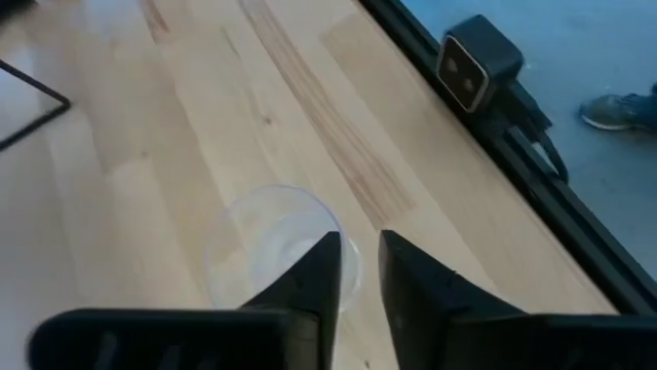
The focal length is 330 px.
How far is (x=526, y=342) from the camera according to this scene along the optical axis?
3.8cm

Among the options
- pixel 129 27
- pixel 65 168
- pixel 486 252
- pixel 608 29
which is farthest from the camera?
pixel 608 29

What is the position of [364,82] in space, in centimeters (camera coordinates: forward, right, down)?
(28.7, 2.9, -9.1)

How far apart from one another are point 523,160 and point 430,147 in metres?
0.064

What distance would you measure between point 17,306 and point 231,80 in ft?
0.896

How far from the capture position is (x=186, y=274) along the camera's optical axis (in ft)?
0.866

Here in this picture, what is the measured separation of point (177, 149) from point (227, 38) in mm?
126

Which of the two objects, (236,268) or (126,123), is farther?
(126,123)

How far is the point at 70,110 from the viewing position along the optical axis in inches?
13.65

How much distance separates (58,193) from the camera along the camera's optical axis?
316 millimetres

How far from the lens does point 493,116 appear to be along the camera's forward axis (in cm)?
23.4

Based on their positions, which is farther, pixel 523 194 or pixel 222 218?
pixel 222 218

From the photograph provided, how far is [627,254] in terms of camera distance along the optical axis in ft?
0.676

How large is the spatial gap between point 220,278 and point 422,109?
209mm

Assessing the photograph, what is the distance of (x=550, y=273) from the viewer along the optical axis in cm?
21.4

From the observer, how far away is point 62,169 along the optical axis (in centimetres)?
32.5

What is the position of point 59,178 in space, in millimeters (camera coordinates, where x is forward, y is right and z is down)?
(322, -267, -10)
